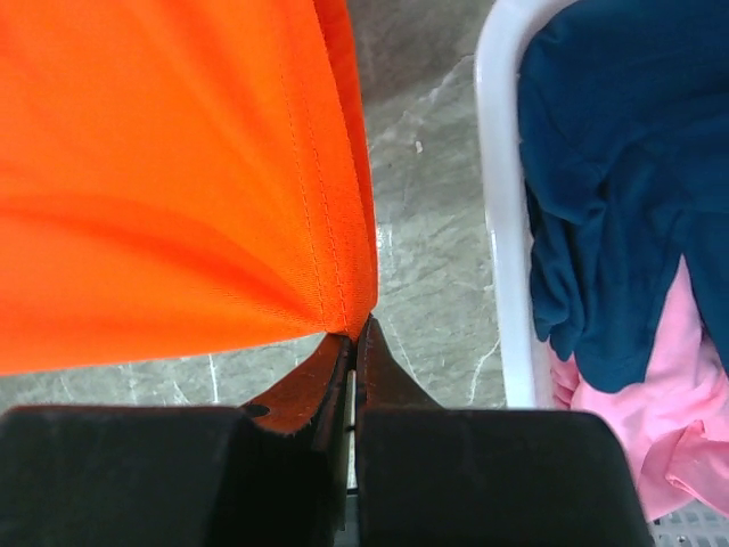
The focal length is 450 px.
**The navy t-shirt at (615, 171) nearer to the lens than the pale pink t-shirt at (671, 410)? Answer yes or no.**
yes

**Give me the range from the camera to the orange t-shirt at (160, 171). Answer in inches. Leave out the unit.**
9.9

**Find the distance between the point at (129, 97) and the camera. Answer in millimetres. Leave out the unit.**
234

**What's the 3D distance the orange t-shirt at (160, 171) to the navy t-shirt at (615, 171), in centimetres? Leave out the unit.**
24.2

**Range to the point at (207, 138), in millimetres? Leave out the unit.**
237

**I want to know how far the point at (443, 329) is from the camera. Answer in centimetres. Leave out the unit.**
33.0

